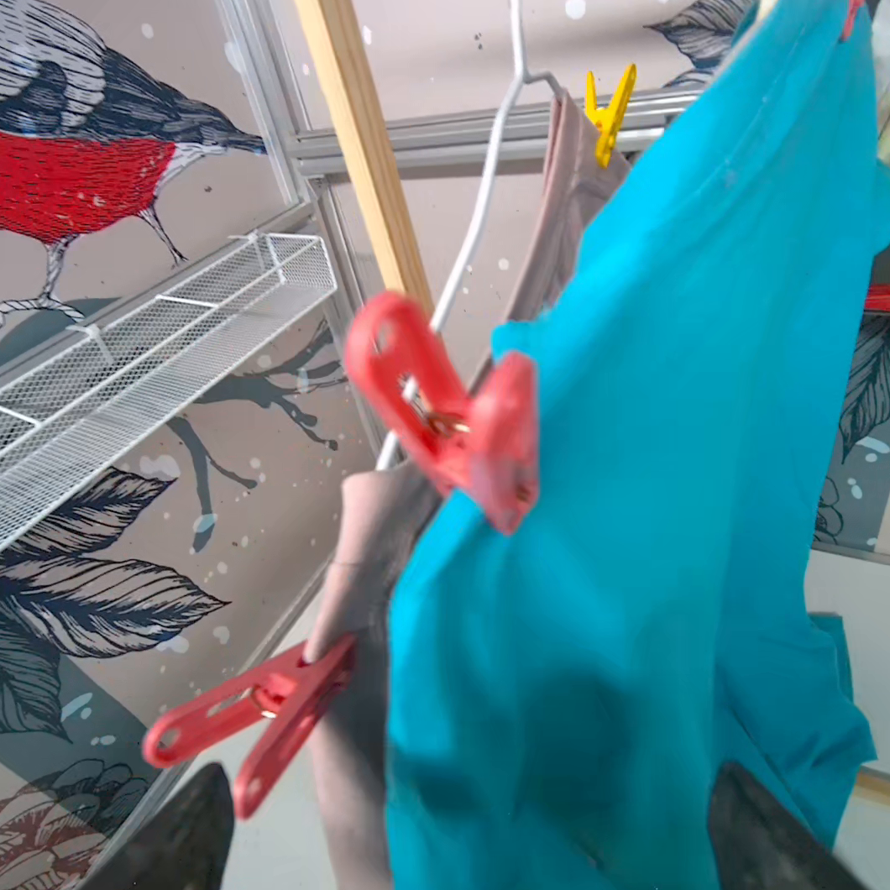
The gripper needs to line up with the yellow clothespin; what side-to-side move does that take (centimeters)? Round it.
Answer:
Best guess: 7 cm to the right.
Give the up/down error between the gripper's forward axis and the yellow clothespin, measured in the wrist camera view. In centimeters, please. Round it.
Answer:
Just 11 cm up.
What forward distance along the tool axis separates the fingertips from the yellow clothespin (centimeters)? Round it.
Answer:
Around 29 cm to go.
